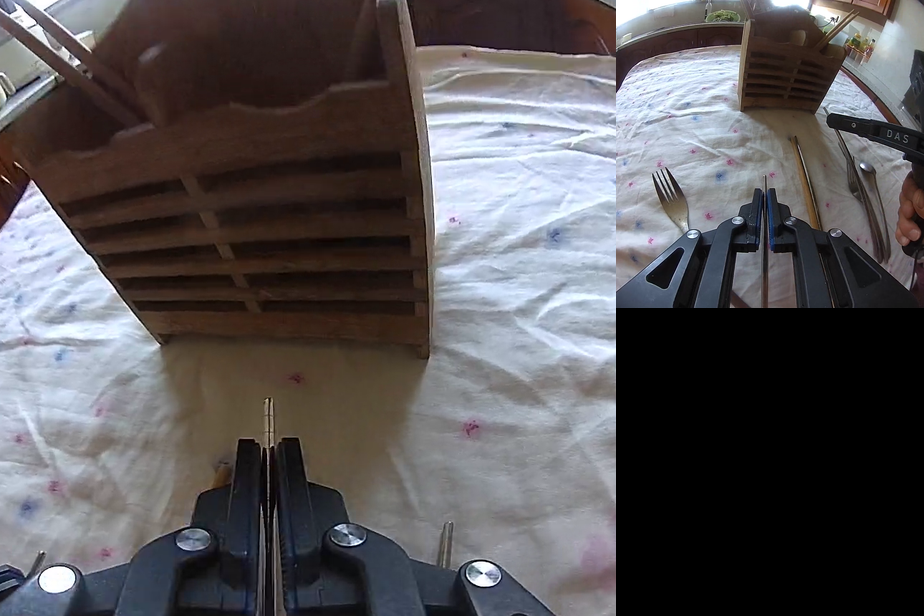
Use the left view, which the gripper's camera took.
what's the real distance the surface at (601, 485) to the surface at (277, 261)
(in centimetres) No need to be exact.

15

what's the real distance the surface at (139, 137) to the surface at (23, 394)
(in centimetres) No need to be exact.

19

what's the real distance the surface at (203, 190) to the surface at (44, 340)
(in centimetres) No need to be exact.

19

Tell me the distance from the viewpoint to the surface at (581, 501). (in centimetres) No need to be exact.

12

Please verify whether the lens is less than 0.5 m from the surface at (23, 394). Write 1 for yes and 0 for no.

1

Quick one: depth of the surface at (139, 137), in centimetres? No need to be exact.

13

